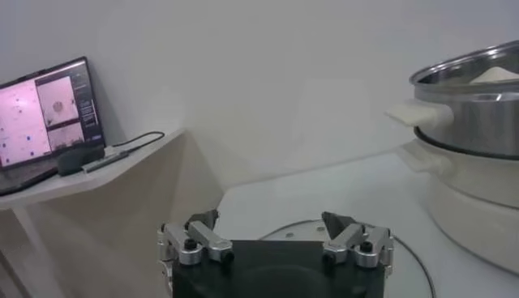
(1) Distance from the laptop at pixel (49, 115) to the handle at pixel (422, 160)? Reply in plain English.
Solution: Around 92.4 cm.
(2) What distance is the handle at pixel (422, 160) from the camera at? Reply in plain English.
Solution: Approximately 32.5 cm.
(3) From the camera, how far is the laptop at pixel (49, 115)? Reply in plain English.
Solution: It's about 76.4 cm away.
